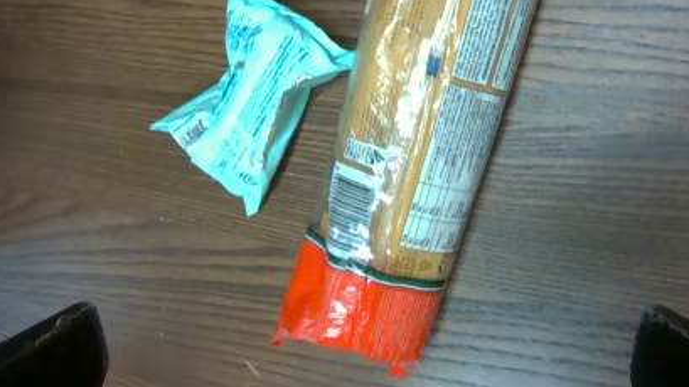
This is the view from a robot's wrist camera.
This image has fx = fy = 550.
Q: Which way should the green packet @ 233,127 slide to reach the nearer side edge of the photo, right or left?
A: Left
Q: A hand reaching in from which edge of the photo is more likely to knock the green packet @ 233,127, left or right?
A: Left
